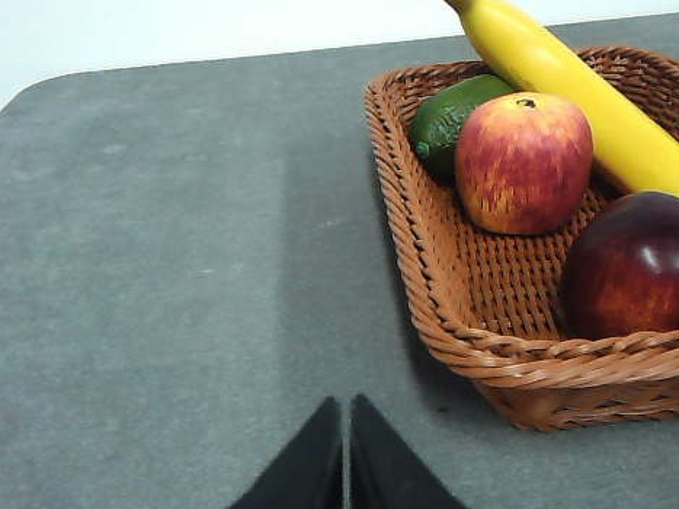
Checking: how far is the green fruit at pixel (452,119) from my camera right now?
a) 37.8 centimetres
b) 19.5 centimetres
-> a
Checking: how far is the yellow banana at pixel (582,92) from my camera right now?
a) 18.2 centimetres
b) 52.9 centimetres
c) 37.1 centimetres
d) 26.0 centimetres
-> c
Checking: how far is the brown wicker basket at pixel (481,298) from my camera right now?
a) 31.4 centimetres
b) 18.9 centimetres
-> a
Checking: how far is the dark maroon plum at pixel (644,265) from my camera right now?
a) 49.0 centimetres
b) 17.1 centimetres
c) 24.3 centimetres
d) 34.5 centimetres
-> c
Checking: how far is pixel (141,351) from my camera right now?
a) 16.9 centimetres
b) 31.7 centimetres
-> b
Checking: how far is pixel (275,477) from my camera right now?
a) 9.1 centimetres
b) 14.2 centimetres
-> a
